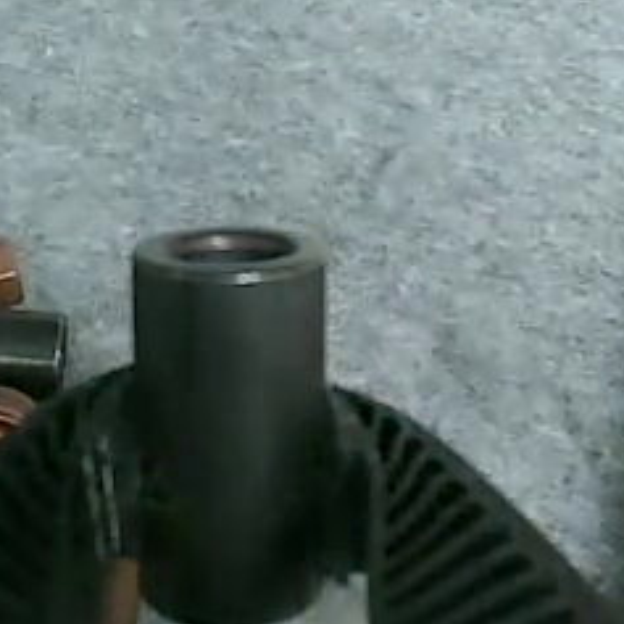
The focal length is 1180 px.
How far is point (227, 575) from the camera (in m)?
0.116
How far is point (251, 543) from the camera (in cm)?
11.6
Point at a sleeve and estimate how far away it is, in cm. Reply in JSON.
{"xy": [225, 330], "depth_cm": 11.2}
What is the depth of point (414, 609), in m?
0.094
